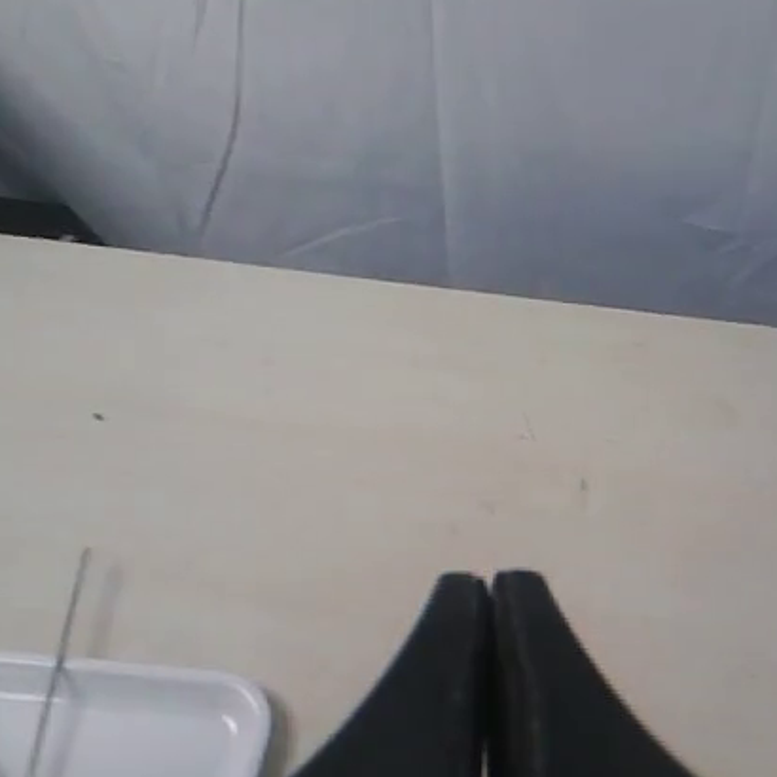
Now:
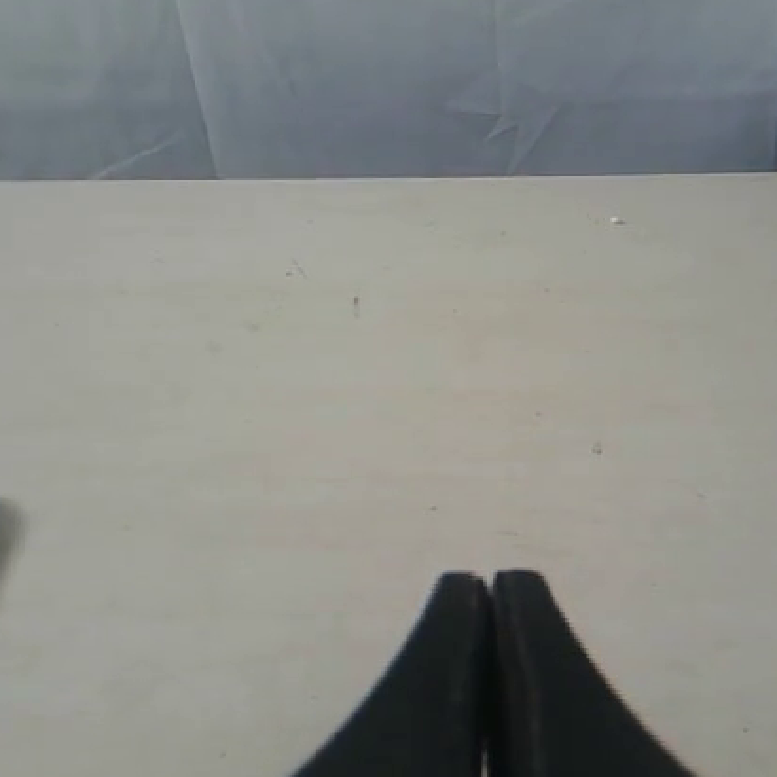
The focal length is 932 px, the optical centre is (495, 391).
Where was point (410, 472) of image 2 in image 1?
hidden
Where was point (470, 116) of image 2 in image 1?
[705, 234]
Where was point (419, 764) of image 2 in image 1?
on the gripper
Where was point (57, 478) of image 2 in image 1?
[324, 681]
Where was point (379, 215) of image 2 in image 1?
[610, 365]
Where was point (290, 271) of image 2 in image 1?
[525, 435]
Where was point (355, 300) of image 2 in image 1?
[585, 486]
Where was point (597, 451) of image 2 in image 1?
out of view
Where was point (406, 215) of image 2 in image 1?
[636, 369]
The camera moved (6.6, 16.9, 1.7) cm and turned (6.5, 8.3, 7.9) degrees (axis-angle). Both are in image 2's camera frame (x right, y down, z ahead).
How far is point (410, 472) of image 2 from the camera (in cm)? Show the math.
In image 1: hidden, so can't triangulate
Estimated depth ≈ 40.6 cm
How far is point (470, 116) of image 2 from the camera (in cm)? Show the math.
In image 1: (705, 234)
Lens distortion: small
With the camera's turn undone = (705, 234) rotated by (-6.5, -8.3, -7.9) degrees = (550, 326)
Parallax in y = 326 − 116 = 210 px
Pixels from centre = 326 − 391 = -65 px
Depth = (focal length × move down − pixels from centre × move ahead) / parallax = (932 × 16.9 − (-65) × 1.7) / 210 = (15750.8 − (-110.5)) / 210 = 15861.3 / 210 = 75.5 cm
